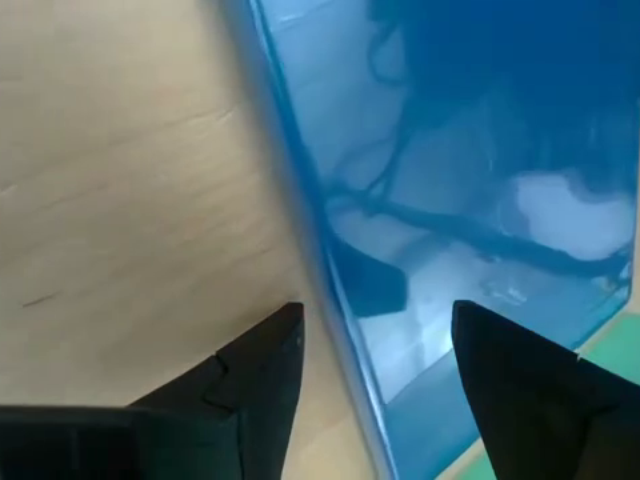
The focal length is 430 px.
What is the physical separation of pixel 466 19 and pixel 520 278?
0.307 feet

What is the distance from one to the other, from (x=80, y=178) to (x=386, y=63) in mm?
73

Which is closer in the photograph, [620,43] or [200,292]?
[200,292]

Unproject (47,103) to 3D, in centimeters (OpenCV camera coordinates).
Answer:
(-4.5, -2.3, 7.1)

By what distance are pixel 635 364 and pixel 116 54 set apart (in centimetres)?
23.4

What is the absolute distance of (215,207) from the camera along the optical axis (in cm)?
9.2

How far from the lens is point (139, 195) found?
83 mm

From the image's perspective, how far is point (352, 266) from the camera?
0.116 metres

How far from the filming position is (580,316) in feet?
0.641

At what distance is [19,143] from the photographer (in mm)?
71

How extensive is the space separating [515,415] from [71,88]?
94mm

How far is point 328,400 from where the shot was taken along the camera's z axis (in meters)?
0.124

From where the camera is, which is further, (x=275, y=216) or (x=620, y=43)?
(x=620, y=43)

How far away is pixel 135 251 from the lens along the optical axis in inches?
3.34

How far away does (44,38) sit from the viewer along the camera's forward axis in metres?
0.069

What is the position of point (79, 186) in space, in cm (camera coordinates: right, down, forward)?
(-4.3, -1.0, 7.7)

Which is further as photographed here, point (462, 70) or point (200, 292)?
point (462, 70)

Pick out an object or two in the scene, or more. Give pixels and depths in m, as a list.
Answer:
- table (70,175): 0.076 m
- blue jewel case (495,175): 0.138 m
